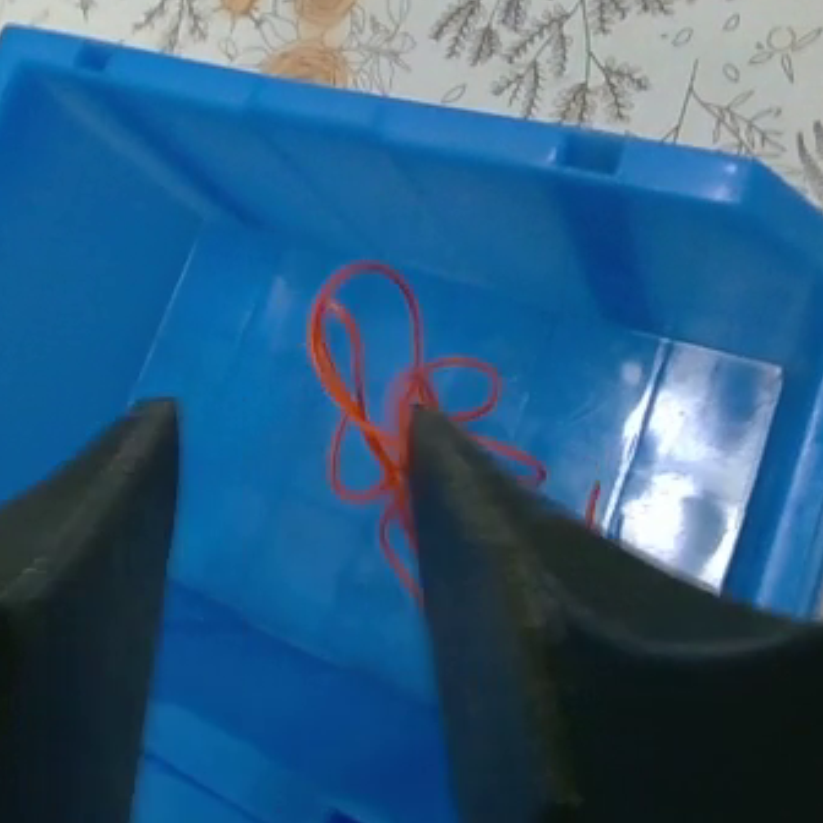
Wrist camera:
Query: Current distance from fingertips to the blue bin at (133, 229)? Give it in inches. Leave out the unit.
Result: 7.5
